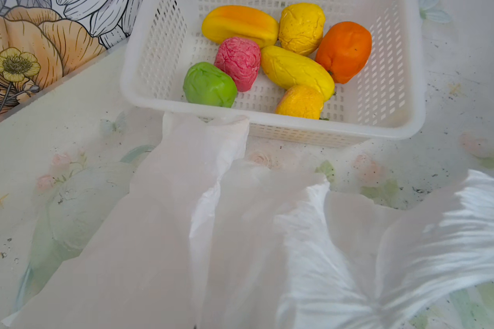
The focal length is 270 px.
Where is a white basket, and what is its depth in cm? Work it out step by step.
Location: (414, 68)
Edges: (132, 30), (422, 61)
Span in pixels = sqrt((422 - 132)^2 + (61 - 30)^2) = 292 px
Physical span: about 35.8 cm
Depth = focal length * physical span / span in pixels = 270 * 35.8 / 292 = 33.1 cm
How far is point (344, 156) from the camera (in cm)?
38.8
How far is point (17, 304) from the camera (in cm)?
34.6
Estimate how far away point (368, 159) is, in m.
0.38
